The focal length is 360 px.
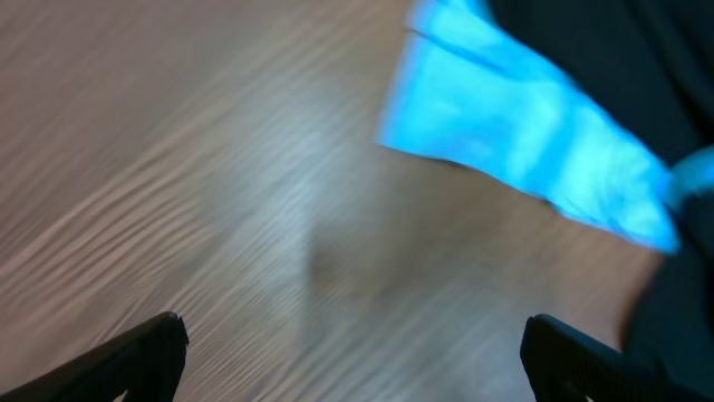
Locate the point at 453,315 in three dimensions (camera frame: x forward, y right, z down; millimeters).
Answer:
(225, 62, 72)

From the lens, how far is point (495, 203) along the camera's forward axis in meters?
0.223

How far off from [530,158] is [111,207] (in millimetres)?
266

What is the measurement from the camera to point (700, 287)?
22.0 cm

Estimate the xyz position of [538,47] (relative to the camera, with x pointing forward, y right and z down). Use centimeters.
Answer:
(22.0, 11.3, -9.3)

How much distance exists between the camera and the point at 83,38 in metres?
0.227

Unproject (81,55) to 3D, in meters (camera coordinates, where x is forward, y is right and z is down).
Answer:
(0.228, -0.173, -0.092)

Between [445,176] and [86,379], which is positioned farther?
[445,176]

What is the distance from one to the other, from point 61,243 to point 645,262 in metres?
0.368

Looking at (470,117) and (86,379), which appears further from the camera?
(470,117)

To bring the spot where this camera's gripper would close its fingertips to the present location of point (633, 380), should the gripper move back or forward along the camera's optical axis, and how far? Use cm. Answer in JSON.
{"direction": "back", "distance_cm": 3.5}

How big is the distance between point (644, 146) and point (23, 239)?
0.395 meters

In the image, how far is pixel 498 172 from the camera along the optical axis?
22.3 centimetres

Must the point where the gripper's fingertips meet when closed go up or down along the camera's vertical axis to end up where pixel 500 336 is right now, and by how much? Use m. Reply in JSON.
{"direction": "down", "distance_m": 0.051}

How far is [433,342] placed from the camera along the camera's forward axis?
0.741ft

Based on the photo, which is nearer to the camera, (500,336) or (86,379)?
(86,379)

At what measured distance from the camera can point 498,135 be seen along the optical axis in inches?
8.74

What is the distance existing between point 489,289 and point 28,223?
0.296 m

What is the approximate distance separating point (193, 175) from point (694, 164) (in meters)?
0.308

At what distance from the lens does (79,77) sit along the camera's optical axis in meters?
0.228

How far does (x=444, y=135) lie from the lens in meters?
0.223

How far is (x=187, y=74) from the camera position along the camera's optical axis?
0.226m

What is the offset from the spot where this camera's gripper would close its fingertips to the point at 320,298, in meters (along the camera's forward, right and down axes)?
(0.133, -0.021, 0.027)

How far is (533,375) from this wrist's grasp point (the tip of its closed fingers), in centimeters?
4.7

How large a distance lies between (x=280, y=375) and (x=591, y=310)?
19.9 centimetres
